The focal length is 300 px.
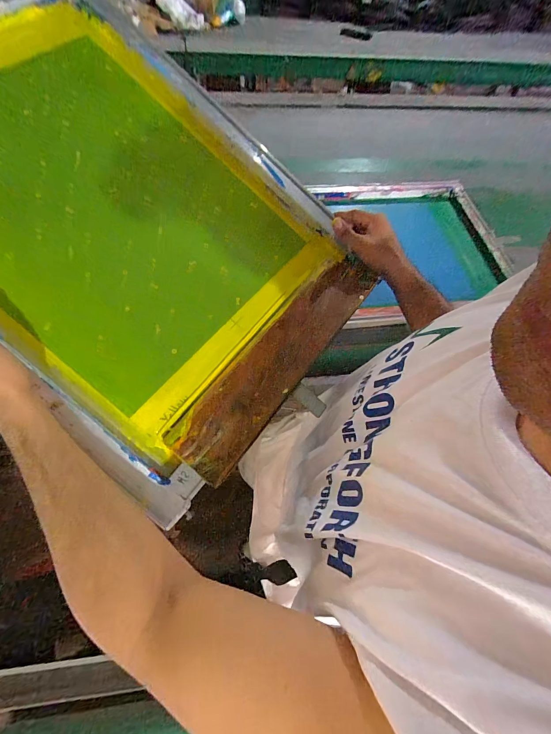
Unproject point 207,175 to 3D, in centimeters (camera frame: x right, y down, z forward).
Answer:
(-11.5, -32.3, 50.5)

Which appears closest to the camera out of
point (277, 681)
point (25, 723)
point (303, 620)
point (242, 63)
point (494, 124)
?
point (277, 681)

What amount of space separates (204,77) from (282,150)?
0.591m

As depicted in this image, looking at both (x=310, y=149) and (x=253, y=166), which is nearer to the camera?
(x=253, y=166)

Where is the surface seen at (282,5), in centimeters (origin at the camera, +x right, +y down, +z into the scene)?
(3.7, -184.2, 152.8)

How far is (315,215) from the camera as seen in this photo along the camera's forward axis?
52.8cm

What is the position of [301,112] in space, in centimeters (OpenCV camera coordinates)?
(10.6, -104.8, 123.3)

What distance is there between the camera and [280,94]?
1177mm

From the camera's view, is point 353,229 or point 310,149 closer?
point 353,229

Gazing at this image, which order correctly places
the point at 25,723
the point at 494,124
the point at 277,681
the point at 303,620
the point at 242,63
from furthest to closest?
the point at 242,63 > the point at 494,124 > the point at 25,723 > the point at 303,620 > the point at 277,681

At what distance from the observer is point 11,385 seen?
0.983 feet

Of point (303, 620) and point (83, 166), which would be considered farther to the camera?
point (83, 166)

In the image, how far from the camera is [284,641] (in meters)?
0.209

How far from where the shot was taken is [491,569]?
0.479 ft

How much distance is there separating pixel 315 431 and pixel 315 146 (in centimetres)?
138.9

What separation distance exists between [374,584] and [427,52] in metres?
2.228

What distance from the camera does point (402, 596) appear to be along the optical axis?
6.54 inches

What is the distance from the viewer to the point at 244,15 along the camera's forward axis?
4.503 feet

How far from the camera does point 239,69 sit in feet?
4.772

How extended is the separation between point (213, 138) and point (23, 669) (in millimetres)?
921

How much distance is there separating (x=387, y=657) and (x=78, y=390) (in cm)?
41.1

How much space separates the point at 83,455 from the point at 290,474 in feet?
0.903

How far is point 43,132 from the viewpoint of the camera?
1.504ft
